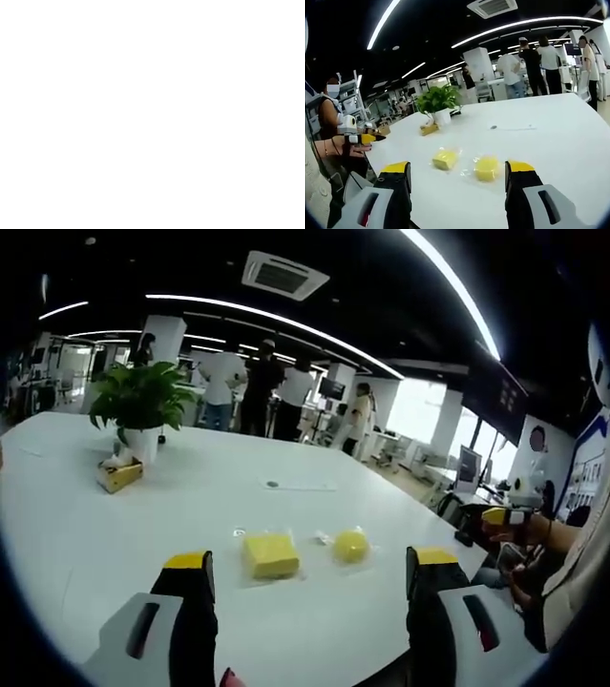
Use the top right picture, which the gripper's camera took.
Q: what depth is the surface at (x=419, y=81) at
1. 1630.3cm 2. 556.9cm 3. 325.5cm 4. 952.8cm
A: 2
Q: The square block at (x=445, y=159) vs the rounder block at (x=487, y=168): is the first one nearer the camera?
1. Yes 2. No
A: 2
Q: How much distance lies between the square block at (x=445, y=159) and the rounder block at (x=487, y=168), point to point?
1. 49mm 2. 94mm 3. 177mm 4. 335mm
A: 3
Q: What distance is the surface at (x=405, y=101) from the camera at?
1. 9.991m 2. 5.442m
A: 2
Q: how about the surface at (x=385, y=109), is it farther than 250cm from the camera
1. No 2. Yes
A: 2
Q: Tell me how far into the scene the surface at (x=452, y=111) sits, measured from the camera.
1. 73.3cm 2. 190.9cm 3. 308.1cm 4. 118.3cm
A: 4
